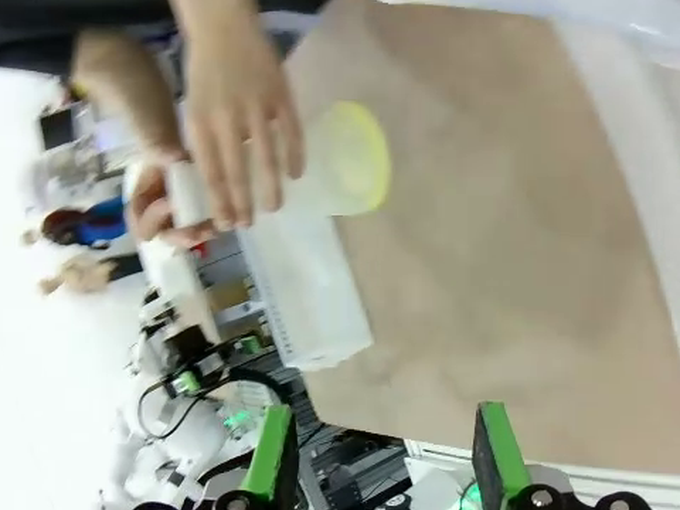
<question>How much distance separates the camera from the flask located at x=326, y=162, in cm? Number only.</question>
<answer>69.7</answer>
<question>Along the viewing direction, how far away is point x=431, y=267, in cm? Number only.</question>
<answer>58.7</answer>
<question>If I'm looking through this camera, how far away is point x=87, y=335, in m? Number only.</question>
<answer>4.058</answer>
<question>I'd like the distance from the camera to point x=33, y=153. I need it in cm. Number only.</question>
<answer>416.2</answer>
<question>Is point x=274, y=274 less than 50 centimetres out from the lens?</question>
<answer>No</answer>
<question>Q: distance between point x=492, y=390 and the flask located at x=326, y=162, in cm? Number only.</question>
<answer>36.9</answer>
